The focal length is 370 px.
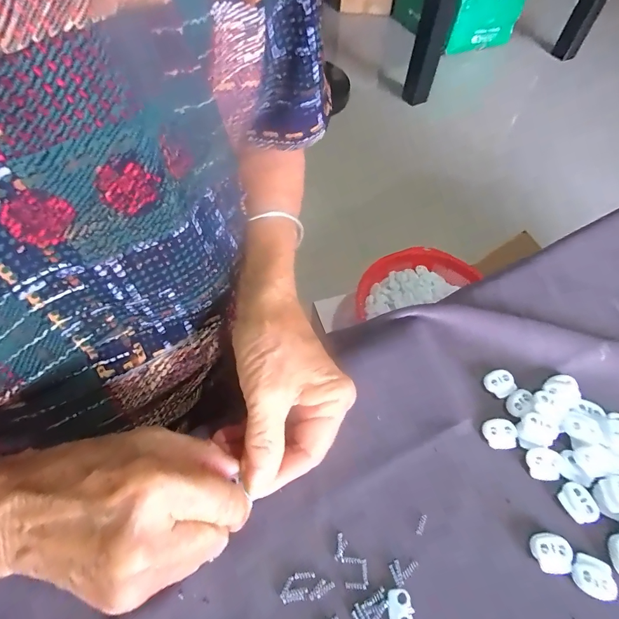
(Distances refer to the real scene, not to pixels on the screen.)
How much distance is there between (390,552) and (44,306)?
232 millimetres

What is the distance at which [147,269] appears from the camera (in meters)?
0.20

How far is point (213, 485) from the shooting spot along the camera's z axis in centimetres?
17.4

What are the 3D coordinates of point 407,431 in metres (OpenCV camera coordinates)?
(0.067, 0.084, 0.255)

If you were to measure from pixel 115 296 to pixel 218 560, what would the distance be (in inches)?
6.19

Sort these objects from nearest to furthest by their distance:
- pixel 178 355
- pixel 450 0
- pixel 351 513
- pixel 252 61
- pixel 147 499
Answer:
pixel 147 499, pixel 252 61, pixel 351 513, pixel 178 355, pixel 450 0

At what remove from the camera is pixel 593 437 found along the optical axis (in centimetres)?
24.6

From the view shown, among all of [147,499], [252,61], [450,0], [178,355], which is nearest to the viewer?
[147,499]

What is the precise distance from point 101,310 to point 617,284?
40.6 cm

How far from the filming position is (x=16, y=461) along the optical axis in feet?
0.56

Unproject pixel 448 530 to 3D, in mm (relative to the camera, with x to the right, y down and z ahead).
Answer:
(83, 133, 222)

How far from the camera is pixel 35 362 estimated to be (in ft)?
0.63

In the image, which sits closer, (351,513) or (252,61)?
(252,61)

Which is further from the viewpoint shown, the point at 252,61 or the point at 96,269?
the point at 252,61

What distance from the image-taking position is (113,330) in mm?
216

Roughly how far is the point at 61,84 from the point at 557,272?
0.38 meters

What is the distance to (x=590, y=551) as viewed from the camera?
0.711 ft

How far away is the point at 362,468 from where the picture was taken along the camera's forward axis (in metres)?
0.24

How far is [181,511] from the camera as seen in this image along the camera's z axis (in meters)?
0.16

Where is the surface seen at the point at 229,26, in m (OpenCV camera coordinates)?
(-0.039, -0.140, 0.182)

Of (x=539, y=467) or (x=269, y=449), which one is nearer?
(x=269, y=449)

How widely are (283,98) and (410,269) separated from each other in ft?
1.54

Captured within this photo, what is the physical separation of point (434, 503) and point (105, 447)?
0.626 feet
